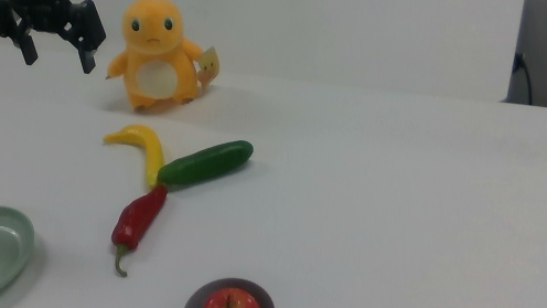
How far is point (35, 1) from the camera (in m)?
0.82
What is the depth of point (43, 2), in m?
0.82
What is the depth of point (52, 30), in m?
0.87
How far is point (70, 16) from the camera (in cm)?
86.3
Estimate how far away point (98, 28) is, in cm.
86.1
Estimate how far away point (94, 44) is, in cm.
85.5
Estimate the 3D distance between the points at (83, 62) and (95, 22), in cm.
6.2
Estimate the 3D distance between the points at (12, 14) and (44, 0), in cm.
10.6
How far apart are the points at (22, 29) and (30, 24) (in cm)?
1.2
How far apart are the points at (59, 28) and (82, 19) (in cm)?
3.8
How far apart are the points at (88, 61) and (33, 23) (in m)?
0.09
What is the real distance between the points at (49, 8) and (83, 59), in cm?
8.1
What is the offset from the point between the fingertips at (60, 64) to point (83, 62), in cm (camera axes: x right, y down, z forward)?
3.8, -0.1, -3.6
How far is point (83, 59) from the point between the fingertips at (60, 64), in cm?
5.6
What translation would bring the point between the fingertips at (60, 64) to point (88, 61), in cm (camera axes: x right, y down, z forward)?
4.5, -0.2, -3.5
